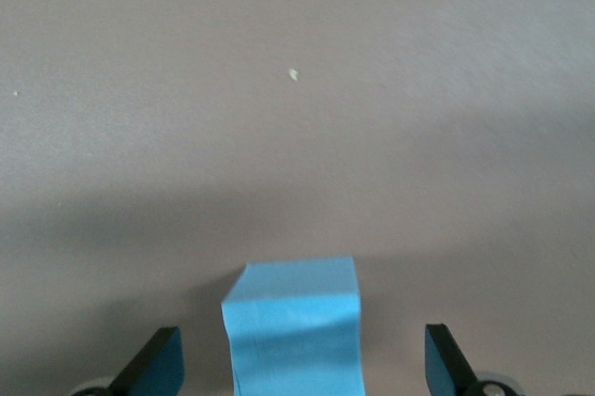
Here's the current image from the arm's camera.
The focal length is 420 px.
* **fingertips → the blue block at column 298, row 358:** 0.011 meters
